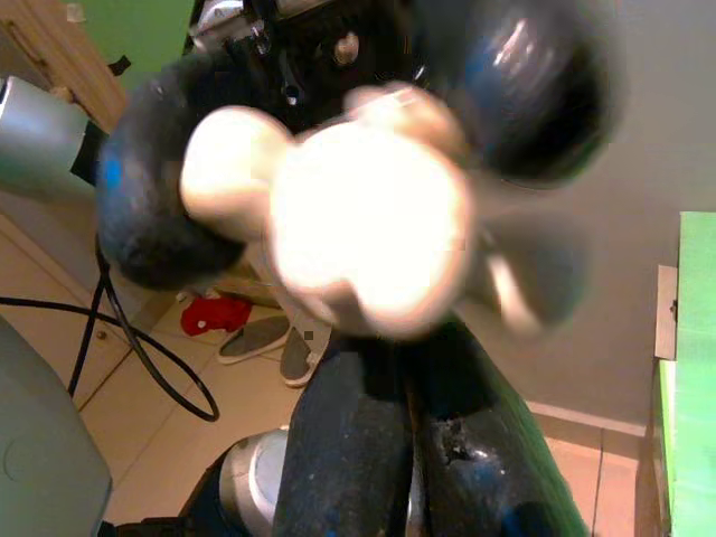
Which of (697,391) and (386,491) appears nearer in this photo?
(386,491)

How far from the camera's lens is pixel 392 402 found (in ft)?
0.209

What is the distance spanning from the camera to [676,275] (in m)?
0.457

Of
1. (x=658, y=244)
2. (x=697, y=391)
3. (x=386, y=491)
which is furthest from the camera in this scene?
(x=658, y=244)

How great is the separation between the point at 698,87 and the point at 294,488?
47.9 cm

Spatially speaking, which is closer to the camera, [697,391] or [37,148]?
[37,148]

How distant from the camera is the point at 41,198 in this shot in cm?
25.8

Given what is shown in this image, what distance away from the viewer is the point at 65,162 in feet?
0.807

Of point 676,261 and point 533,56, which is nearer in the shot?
point 533,56

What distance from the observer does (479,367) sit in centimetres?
6.8

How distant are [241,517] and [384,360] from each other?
332 millimetres

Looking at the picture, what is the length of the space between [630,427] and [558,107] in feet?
3.017

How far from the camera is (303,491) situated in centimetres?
5.7

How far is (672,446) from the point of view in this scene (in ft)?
1.073

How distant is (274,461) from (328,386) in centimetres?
31.7

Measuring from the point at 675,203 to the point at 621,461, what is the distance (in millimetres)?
585

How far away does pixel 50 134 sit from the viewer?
24.1 cm

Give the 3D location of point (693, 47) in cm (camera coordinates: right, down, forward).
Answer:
(27.5, -17.7, 36.6)

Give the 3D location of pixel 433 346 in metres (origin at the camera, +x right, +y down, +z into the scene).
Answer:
(0.012, 0.013, 0.072)

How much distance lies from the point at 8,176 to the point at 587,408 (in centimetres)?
90.3

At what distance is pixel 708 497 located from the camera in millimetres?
300

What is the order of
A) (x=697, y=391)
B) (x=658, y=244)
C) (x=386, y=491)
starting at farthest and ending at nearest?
(x=658, y=244) → (x=697, y=391) → (x=386, y=491)

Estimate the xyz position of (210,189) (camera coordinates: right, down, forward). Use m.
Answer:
(-0.020, -0.010, 0.062)
